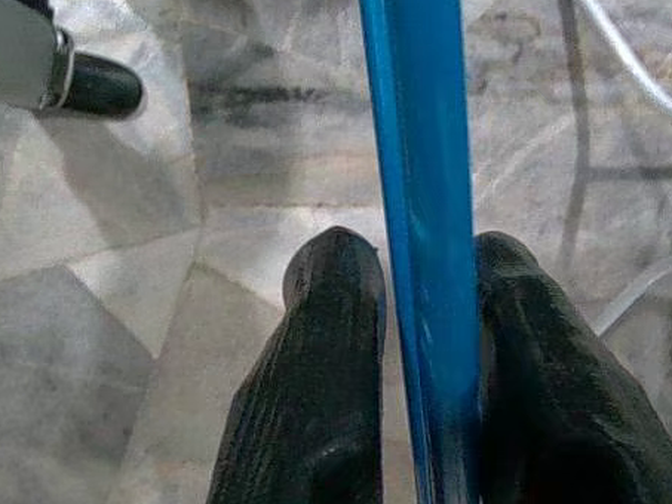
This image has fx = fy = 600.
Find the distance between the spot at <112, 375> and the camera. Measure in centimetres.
81.1 centimetres
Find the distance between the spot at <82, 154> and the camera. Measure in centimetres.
73.4 centimetres
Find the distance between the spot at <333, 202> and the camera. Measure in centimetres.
80.1 centimetres
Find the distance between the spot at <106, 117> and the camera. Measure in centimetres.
71.2 centimetres
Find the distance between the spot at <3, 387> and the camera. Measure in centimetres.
79.4 centimetres
